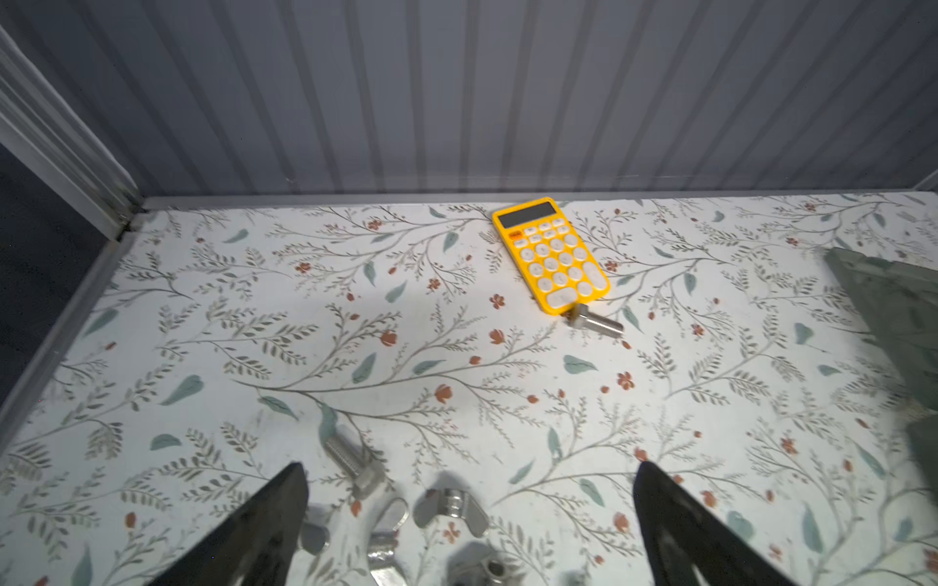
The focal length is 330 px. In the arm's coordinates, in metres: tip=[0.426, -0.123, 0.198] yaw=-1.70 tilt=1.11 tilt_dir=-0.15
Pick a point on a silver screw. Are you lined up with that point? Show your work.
Silver screw: pixel (366, 474)
Spot straight below the gripper: (455, 529)
Error right in the image ≈ -0.065 m
Error up in the image ≈ 0.030 m
Image right, in the arm's axes = (cos(yaw), sin(yaw)) = (cos(-1.70), sin(-1.70)) = (-0.129, -0.992)
Image up, in the arm's axes = (-sin(yaw), cos(yaw)) = (0.992, -0.129)
Move = error right × image right + error up × image up = -0.065 × (-0.129, -0.992) + 0.030 × (0.992, -0.129) = (0.038, 0.061) m
New position = tip + move = (0.426, -0.123) + (0.038, 0.061) = (0.464, -0.062) m
Distance to move = √(0.038² + 0.061²) = 0.072 m
Lined up (within 0.02 m)? 0.072 ≥ 0.02, so no
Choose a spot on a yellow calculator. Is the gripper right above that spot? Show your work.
Yellow calculator: pixel (558, 267)
Spot straight below the gripper: (455, 529)
Error right in the image ≈ 0.110 m
Error up in the image ≈ 0.224 m
Image right, in the arm's axes = (cos(yaw), sin(yaw)) = (cos(-1.70), sin(-1.70)) = (-0.129, -0.992)
Image up, in the arm's axes = (-sin(yaw), cos(yaw)) = (0.992, -0.129)
Move = error right × image right + error up × image up = 0.110 × (-0.129, -0.992) + 0.224 × (0.992, -0.129) = (0.208, -0.138) m
New position = tip + move = (0.426, -0.123) + (0.208, -0.138) = (0.634, -0.261) m
Distance to move = √(0.208² + (-0.138)²) = 0.250 m
Lined up (within 0.02 m)? 0.250 ≥ 0.02, so no
